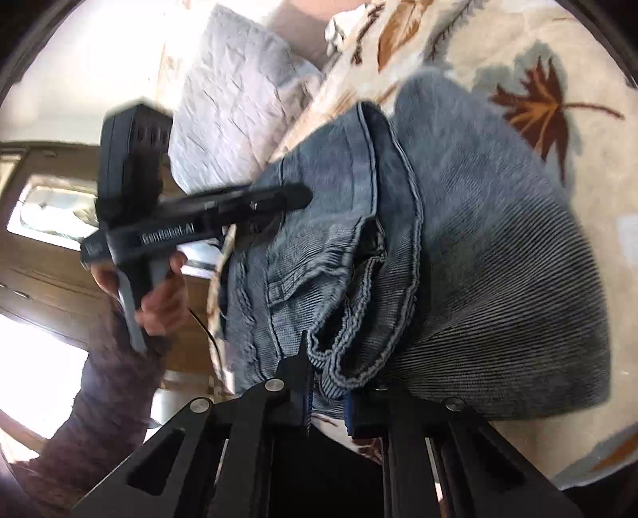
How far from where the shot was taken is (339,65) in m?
0.309

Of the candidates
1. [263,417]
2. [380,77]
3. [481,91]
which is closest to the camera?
[263,417]

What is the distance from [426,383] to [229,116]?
0.575 meters

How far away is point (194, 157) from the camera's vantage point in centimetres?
56.1

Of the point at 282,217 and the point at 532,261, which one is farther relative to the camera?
the point at 282,217

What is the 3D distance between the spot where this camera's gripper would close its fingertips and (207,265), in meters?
1.004

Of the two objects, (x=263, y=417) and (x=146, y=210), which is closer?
(x=263, y=417)

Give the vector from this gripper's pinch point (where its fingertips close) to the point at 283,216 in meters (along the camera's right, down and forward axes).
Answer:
(-0.028, -0.075, 0.037)

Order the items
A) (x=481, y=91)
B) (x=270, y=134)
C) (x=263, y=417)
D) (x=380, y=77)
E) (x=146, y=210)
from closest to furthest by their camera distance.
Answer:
(x=263, y=417), (x=481, y=91), (x=146, y=210), (x=380, y=77), (x=270, y=134)

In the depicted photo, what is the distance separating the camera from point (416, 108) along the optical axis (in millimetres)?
116

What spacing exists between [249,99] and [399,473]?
545 mm

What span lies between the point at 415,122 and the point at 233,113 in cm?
46.5

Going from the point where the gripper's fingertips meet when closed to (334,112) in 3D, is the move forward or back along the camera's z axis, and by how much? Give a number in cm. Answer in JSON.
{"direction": "forward", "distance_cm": 16.4}

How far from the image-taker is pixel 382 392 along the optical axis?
80mm

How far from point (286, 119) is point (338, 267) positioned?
17.09 inches

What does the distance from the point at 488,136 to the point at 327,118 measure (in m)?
0.285

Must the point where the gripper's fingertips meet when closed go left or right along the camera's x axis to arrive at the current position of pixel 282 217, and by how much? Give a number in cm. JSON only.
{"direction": "left", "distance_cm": 2.9}

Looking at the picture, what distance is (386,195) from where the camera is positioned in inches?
4.72

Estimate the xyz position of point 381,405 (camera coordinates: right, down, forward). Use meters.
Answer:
(0.021, 0.046, 0.074)

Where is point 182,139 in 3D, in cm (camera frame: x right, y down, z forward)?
(-39.7, -37.6, 53.8)

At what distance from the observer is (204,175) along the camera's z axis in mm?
591

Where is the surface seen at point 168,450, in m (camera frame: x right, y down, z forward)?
(-0.045, 0.053, 0.047)

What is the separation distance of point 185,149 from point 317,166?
24.85 inches

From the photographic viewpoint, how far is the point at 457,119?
0.317ft

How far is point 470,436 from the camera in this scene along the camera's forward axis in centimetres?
5.1

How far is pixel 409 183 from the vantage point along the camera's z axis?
115 mm

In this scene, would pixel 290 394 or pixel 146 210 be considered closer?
pixel 290 394
